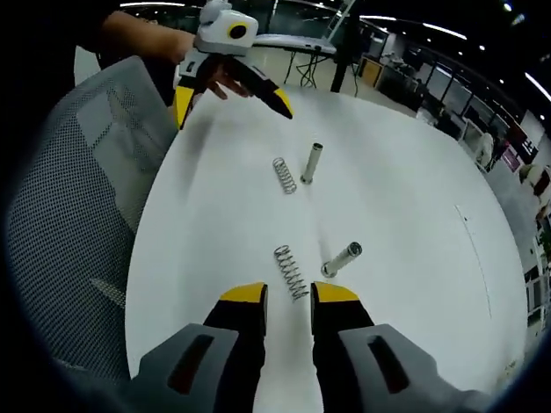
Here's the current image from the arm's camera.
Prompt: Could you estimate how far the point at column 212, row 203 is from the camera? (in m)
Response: 0.202m

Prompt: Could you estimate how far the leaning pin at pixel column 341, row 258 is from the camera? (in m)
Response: 0.137m

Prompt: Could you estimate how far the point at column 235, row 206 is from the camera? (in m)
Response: 0.203m

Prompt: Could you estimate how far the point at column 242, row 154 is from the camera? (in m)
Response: 0.257m

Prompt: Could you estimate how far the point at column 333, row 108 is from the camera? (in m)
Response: 0.414m

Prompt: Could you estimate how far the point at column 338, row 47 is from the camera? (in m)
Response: 0.431m

